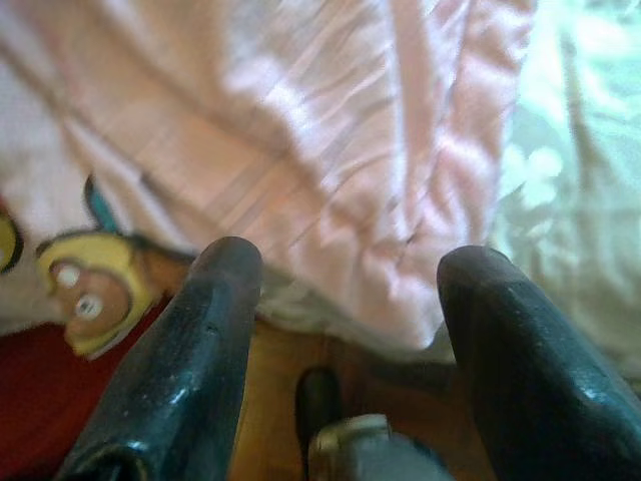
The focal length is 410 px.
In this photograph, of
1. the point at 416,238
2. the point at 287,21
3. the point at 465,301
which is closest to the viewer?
the point at 465,301

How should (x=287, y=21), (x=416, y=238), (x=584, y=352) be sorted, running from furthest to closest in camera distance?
(x=416, y=238) > (x=287, y=21) > (x=584, y=352)

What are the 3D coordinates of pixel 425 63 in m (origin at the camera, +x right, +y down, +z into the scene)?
(0.062, -0.103, 0.234)

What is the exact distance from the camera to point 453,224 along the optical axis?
24.4 centimetres

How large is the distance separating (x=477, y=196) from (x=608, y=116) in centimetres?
11.3

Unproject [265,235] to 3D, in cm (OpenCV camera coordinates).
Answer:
(-3.2, -0.2, 23.7)

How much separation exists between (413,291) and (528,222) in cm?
9.3

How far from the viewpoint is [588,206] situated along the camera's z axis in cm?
26.1

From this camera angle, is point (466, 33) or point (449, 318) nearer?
point (449, 318)

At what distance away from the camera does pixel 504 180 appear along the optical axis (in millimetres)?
262

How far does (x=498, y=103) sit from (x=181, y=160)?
195 mm

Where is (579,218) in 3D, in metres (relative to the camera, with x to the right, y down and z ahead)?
(0.170, -0.013, 0.261)

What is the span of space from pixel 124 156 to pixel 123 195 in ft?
0.070

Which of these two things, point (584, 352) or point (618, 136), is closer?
point (584, 352)

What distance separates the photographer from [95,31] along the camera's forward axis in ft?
0.668

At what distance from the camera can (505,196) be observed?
261mm

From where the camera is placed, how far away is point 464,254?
95 millimetres

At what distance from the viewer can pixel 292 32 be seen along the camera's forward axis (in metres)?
0.207

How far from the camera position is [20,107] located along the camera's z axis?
21.3cm

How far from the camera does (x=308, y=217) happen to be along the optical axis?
0.233 metres

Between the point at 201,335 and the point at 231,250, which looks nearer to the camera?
the point at 201,335

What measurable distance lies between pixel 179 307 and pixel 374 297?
0.184m

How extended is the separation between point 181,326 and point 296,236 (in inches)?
6.87
